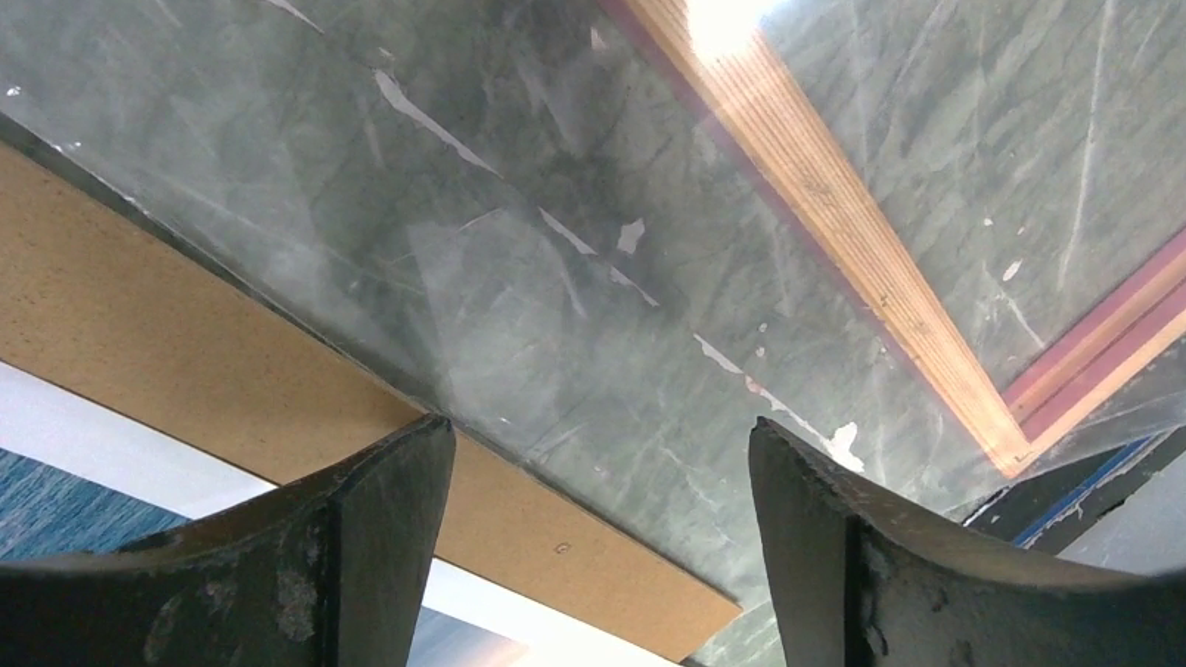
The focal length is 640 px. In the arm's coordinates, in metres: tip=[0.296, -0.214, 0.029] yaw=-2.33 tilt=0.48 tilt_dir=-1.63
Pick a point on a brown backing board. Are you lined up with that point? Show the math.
Brown backing board: at (127, 326)
Spot straight below the gripper: (570, 377)
Gap right in the image ~ -0.086 m
Gap up in the image ~ 0.036 m
Image right, in the arm's axes = (cos(yaw), sin(yaw)) = (cos(-2.33), sin(-2.33)) = (-0.688, -0.725)
Image up, in the arm's axes = (-sin(yaw), cos(yaw)) = (0.725, -0.688)
Move = gap right * image right + gap up * image up = -0.086 * (-0.688, -0.725) + 0.036 * (0.725, -0.688) = (0.085, 0.038) m
New position = tip + move = (0.296, -0.214) + (0.085, 0.038) = (0.381, -0.176) m
Length of the move = sqrt(0.085**2 + 0.038**2) = 0.093 m
Lined up (within 0.02 m)? 0.093 >= 0.02, so no
